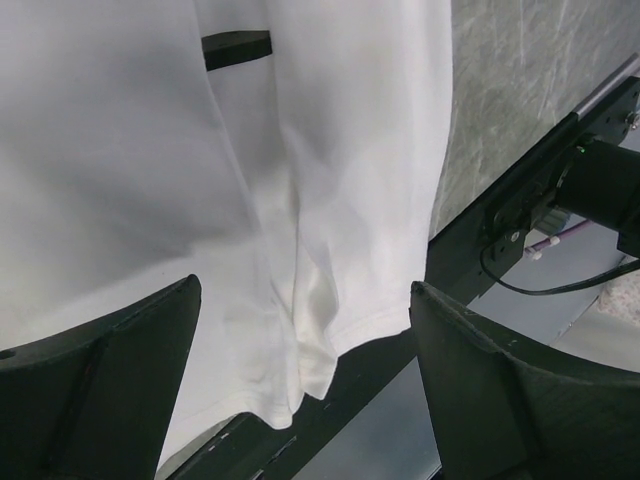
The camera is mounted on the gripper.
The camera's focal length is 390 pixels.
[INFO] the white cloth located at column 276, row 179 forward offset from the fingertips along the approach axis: 54 millimeters
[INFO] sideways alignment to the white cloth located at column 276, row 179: Left 14 millimeters
